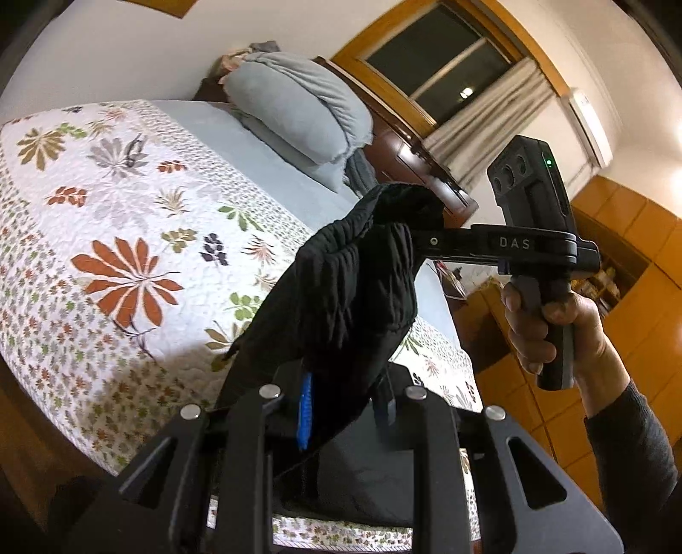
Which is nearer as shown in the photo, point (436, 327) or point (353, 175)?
point (436, 327)

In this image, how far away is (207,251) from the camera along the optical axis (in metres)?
0.45

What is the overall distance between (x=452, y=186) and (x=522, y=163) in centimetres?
207.4

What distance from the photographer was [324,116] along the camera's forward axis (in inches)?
40.22

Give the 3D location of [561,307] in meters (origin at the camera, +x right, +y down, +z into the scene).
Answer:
(0.171, 0.022, 0.150)

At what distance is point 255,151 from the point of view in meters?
0.94

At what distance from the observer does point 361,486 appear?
0.30m

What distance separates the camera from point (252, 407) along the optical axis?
0.07 meters

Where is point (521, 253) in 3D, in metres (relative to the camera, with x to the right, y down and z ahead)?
(0.109, -0.016, 0.132)

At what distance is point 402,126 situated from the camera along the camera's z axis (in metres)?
1.75

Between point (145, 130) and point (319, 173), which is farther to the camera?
point (319, 173)

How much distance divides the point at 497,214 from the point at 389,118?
4.293 feet

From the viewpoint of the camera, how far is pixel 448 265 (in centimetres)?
226.4

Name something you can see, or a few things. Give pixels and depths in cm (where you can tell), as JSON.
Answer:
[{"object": "folded grey duvet", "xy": [299, 106], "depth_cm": 96.8}, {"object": "black pants", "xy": [341, 294]}]

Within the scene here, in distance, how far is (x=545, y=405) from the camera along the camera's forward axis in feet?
3.98

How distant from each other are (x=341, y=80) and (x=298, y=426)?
1.44 meters

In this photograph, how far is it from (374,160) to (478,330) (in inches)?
71.12

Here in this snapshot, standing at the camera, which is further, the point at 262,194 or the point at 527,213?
the point at 262,194
